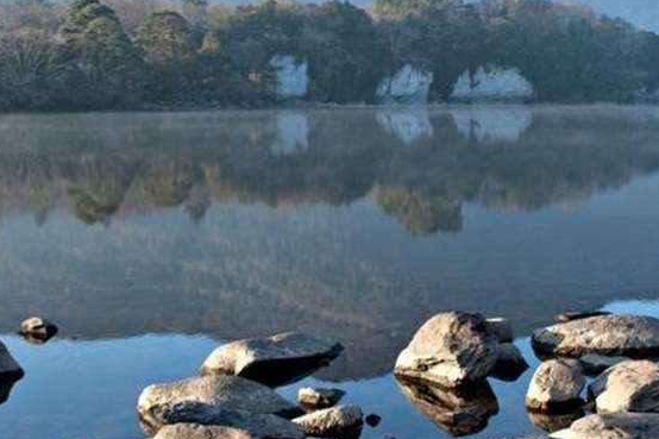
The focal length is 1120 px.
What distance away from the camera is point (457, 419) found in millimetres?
14284

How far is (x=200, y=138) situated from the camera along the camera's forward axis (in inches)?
2607

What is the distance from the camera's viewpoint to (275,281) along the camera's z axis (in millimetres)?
23445

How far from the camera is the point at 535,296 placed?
2164cm

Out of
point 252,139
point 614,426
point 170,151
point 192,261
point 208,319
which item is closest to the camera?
point 614,426

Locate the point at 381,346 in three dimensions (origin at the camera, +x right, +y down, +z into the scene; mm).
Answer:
(837, 2054, 18116)

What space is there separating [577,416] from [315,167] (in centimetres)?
3447

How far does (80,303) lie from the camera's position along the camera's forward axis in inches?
847

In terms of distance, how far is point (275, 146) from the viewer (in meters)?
60.3

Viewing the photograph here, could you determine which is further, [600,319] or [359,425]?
[600,319]

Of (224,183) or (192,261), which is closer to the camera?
(192,261)

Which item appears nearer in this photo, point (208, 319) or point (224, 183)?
point (208, 319)

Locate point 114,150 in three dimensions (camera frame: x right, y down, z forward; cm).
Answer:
(-1061, -341, 5598)

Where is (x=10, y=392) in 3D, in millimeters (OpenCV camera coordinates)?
(-4453, 2408, 15826)

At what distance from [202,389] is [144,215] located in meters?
19.3

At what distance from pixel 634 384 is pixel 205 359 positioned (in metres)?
6.57

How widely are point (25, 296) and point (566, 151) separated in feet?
135

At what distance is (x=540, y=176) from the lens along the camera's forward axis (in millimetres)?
44495

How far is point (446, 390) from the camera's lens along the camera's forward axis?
15.5m

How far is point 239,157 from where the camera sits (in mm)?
52565

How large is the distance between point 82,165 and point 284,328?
30323 mm

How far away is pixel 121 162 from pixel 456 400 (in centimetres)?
3615

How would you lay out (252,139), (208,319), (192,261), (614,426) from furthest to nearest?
(252,139)
(192,261)
(208,319)
(614,426)
